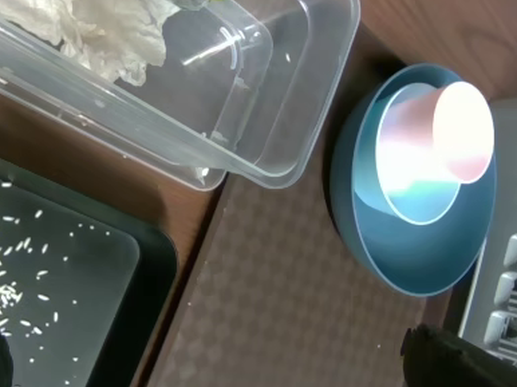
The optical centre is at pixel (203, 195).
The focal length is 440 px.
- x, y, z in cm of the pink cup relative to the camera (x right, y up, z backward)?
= (16.8, 4.3, -31.1)
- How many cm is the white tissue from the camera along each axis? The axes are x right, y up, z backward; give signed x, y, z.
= (-6.5, 10.4, -24.0)
